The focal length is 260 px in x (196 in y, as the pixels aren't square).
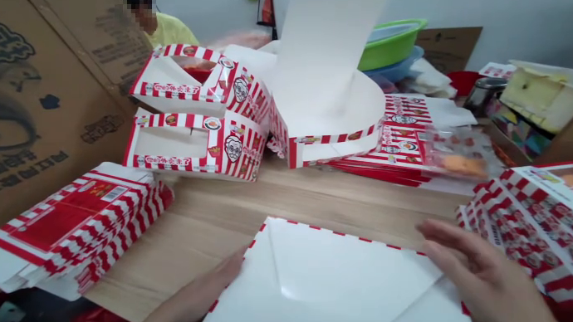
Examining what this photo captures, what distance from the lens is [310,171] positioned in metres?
0.62

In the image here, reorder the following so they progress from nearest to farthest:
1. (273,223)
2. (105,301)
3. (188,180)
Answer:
1. (273,223)
2. (105,301)
3. (188,180)

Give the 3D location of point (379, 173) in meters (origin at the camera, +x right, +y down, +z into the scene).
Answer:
(0.198, 0.037, 0.583)

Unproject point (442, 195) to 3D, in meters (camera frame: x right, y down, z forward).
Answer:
(0.301, 0.090, 0.542)

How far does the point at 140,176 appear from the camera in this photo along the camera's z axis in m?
0.48

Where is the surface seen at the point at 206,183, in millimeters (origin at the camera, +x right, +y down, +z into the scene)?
(-194, 74, 618)

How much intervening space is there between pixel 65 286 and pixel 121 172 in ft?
0.84

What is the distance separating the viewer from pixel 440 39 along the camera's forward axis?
1.69 meters

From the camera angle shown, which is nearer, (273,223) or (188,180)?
(273,223)

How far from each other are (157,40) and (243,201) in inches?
54.74

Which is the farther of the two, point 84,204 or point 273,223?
point 84,204

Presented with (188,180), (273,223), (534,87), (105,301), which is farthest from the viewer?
(188,180)

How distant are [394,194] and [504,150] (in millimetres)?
303

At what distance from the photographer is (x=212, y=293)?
0.26 metres

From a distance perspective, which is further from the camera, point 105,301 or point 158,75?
point 158,75

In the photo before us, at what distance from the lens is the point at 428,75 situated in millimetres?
829

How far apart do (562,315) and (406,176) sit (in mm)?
328

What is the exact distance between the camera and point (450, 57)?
177.6 centimetres

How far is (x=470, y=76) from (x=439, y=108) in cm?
28.7

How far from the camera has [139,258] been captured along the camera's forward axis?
0.46 metres

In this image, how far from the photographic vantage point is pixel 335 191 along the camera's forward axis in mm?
564

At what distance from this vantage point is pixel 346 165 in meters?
0.59

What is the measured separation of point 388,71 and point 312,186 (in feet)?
1.84
